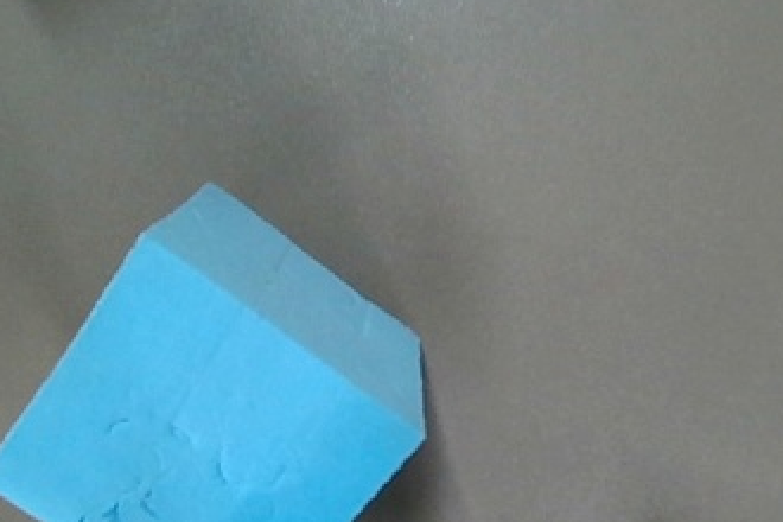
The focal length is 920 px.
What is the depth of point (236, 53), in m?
0.222
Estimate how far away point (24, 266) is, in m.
0.231
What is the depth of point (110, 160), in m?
0.227
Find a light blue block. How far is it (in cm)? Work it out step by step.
Position in the image: (233, 402)
Edges: (87, 325), (360, 510)
Span in the image = √((360 - 87)² + (510 - 325)²) = 330 px
Physical span ≈ 6.0 cm
Depth = focal length × physical span / span in the image = 920 × 6.0 / 330 = 16.7 cm
